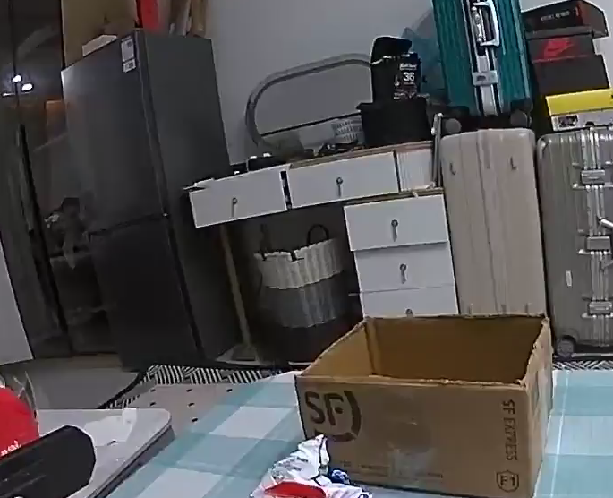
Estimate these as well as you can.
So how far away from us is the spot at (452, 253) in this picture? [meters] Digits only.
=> 2.018
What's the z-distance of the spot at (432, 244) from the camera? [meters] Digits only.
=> 2.048
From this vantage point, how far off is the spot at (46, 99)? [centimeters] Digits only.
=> 283.7
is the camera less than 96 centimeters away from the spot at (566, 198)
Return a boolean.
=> False
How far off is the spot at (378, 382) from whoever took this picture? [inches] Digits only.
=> 18.5
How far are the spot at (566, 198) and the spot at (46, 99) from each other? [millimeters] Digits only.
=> 2720
